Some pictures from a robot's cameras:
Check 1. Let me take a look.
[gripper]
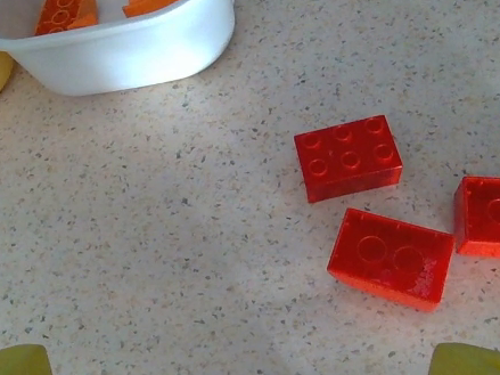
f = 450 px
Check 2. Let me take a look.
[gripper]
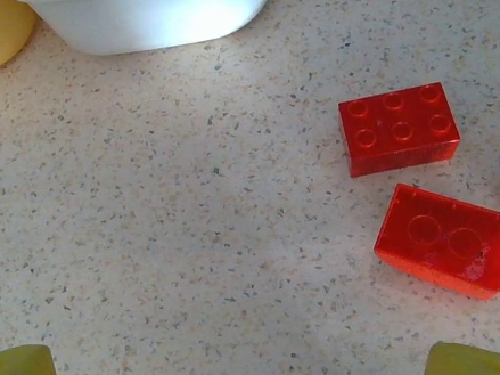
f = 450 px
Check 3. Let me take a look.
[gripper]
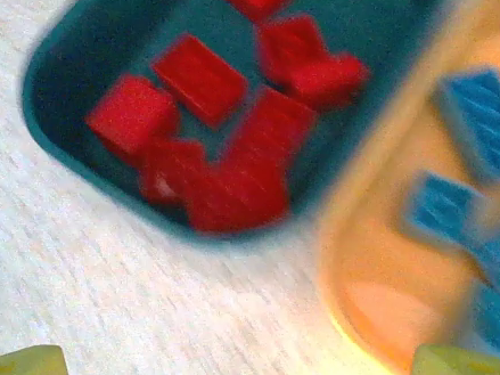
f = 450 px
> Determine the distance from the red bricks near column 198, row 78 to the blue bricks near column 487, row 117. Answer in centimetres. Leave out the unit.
16.3
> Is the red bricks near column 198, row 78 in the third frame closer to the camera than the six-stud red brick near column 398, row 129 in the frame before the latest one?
No.
